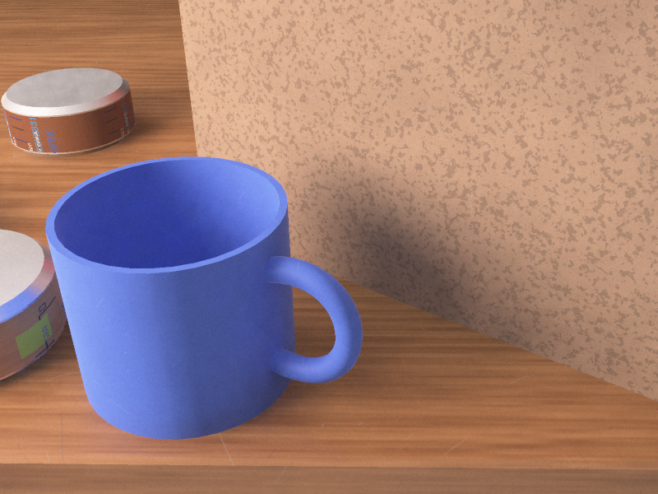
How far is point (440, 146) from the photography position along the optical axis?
1.039 feet

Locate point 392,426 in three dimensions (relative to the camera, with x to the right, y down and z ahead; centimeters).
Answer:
(2.5, 7.0, 30.0)

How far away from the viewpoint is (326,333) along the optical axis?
13.80 inches

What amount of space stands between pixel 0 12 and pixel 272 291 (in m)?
0.689

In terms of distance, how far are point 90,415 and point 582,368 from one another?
0.202m

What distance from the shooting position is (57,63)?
68.1 cm

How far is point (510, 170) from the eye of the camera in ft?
0.992

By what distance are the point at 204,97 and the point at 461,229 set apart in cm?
14.9

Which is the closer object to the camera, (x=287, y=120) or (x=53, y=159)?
(x=287, y=120)

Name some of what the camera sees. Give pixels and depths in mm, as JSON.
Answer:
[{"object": "mug", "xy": [192, 316], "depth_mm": 268}]

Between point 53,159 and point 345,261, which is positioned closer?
point 345,261

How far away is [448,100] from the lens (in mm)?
305

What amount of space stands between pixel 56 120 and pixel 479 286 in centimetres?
30.6

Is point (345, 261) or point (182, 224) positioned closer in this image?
point (182, 224)

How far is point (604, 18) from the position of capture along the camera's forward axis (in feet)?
0.839

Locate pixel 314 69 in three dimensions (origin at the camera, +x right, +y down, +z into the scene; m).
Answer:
(-0.006, -0.077, 0.338)

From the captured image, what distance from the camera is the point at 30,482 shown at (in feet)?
0.972

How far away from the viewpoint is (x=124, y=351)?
27.6 centimetres
